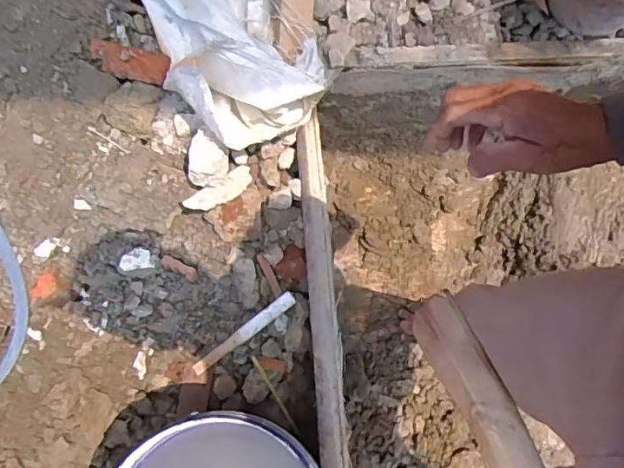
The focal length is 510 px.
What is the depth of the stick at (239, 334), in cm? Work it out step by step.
Edge pixels: (195, 373), (293, 295)
Real size: about 23.5 cm
Size in pixels = sqrt((293 - 195)^2 + (373 - 295)^2) = 125 px
Depth = focal length * real size / size in pixels = 510 * 23.5 / 125 = 95.9 cm
